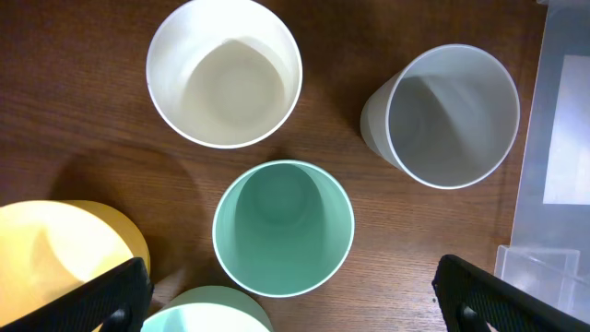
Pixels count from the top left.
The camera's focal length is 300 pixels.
In the direction the gripper is pointing, how far off is the green cup @ (283, 224)? -> 5.1 in forward.
Could you estimate how far the yellow bowl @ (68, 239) is from the camera? -> 9.3 in, roughly.
What 3D move, in the hand's own frame, puts the fingertips on the white cup @ (441, 115)? -> To get to the white cup @ (441, 115): 4.3 in right, 0.3 in up and 5.8 in forward.
Is the gripper more to the left than the yellow bowl is? True or false? -> False
